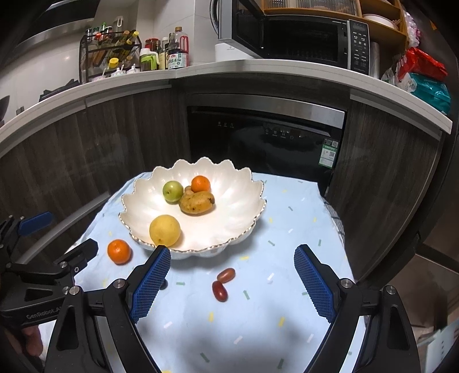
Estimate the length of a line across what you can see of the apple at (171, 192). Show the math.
Actual span ≈ 4.9 cm
Edges: (165, 199), (180, 183)
Span in pixels = √((180 - 165)² + (199 - 183)²) = 22 px
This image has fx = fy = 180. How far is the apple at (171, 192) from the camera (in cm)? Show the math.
Depth = focal length × actual span / span in pixels = 180 × 4.9 / 22 = 40.1 cm
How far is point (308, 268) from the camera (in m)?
0.088
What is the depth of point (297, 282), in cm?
23.9
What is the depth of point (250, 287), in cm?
24.1
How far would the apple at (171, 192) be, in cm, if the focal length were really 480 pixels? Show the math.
Depth = focal length × actual span / span in pixels = 480 × 4.9 / 22 = 106.9 cm
